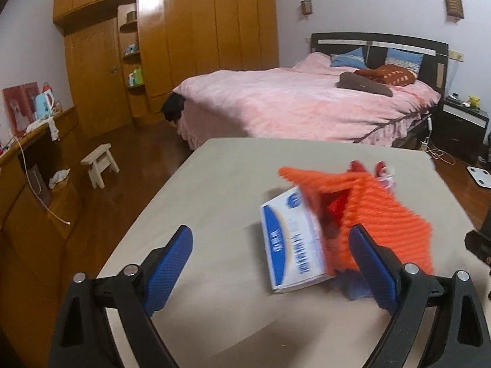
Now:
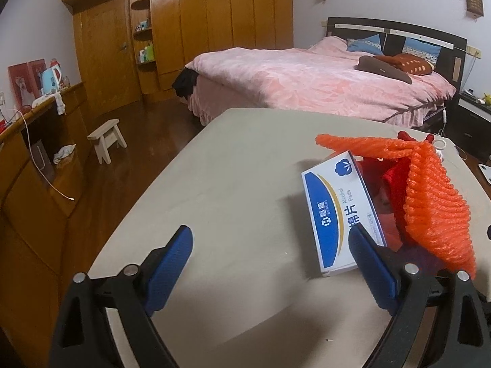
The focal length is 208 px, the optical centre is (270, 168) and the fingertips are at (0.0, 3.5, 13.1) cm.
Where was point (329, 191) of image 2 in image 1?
[281, 222]
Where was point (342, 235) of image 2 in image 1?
[289, 259]
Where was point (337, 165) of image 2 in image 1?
[288, 199]
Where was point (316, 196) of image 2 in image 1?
[271, 226]
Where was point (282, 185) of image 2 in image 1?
[253, 212]
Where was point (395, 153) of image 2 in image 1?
[334, 187]
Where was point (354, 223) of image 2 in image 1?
[300, 249]
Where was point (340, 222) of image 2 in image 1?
[288, 248]
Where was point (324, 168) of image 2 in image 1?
[278, 201]
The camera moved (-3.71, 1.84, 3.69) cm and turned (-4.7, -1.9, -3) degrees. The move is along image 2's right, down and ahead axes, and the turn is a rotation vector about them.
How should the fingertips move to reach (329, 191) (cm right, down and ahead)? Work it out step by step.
Same point in image 1: (281, 222)
Lens distortion: small
With the camera's turn undone = (281, 222) rotated by (4.7, 1.9, 3) degrees = (285, 205)
Disparity in x = 285 − 329 = -44 px
Pixels from centre = 285 − 270 = 15 px
Depth = (focal length × move right − pixels from centre × move ahead) / disparity = (208 × (-3.71) − 15 × 3.69) / (-44) = (-771.68 − 55.35) / (-44) = -827.03 / (-44) = 18.8 cm
Right of the camera ≈ 5.5 cm
Down from the camera ≈ 2.2 cm
Offset = (right, down, depth) − fingertips = (5.5, 2.2, 18.8) − (0.0, 3.5, 13.1) = (5.5, -1.3, 5.7) cm
Between the fingers? no
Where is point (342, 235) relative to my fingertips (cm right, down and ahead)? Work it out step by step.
Same point in image 1: (289, 259)
Lens distortion: too large to triangulate
Depth by eye ≈ 15.3 cm
Right of the camera ≈ 5.8 cm
Down from the camera ≈ 5.4 cm
Offset = (right, down, depth) − fingertips = (5.8, 5.4, 15.3) − (0.0, 3.5, 13.1) = (5.8, 1.9, 2.2) cm
Between the fingers? no
